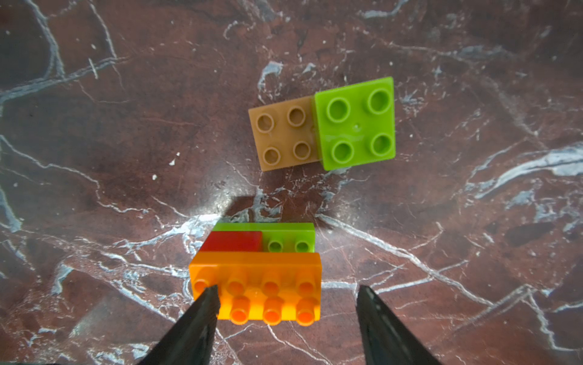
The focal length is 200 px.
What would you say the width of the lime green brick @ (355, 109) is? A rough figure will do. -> 0.03 metres.
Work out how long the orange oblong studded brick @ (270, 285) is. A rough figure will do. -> 0.06 metres.
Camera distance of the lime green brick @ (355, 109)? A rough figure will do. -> 0.08 metres.
